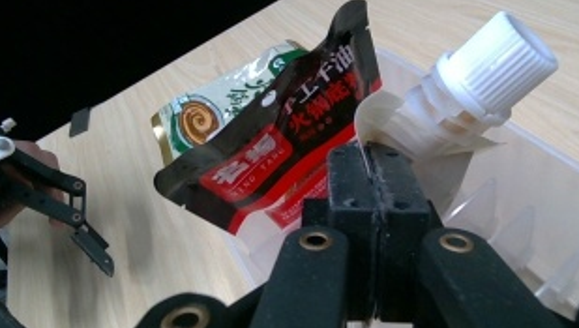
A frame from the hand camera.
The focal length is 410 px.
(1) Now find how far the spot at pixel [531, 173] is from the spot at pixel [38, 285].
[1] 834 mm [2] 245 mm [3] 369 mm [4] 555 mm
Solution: 3
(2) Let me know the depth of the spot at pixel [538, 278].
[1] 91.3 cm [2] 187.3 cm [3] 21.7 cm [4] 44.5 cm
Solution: 3
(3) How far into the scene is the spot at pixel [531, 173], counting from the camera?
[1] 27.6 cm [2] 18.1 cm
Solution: 2
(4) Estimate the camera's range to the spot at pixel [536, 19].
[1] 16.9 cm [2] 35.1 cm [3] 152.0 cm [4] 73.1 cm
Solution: 2
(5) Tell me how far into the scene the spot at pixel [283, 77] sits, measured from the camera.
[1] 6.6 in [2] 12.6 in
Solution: 1
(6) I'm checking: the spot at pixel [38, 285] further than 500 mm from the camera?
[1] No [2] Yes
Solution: 1
